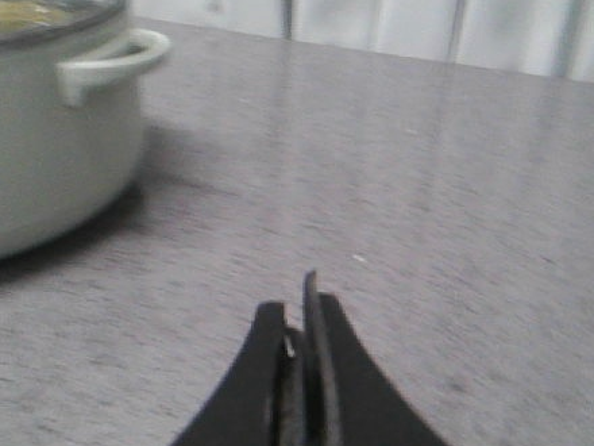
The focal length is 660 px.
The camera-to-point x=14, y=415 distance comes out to thirty-one centimetres.
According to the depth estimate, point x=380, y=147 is fifty-six centimetres from the camera.
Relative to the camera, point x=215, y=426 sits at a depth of eight centimetres.
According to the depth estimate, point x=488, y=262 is forty-three centimetres from the camera.
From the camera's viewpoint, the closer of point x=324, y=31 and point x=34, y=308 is point x=34, y=308.
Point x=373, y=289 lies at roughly forty centimetres from the camera.
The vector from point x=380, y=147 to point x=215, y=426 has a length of forty-nine centimetres.
